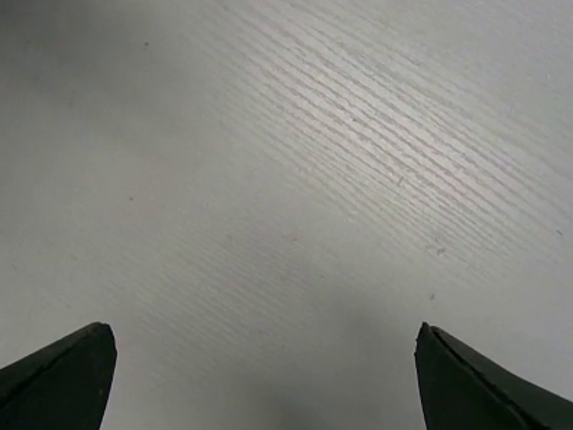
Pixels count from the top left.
**Question:** Tell me how far into the scene the desk at pixel (404, 93) sits, measured from the camera.
**Answer:** 290 millimeters

**Question:** Estimate the distance from the camera to the surface at (26, 362).
**Answer:** 110 millimeters

**Question:** Is the surface at (154, 139) nearer than 600 millimeters to the camera or not?
**Answer:** Yep

**Question:** Measure how far the surface at (397, 135) and the desk at pixel (404, 93) are from each other.
**Answer:** 21 millimeters

**Question:** What depth would a depth sensor at the camera report for the surface at (130, 100)?
**Answer:** 312 millimeters

**Question:** Estimate the camera's range to the surface at (356, 168).
**Answer:** 293 millimeters

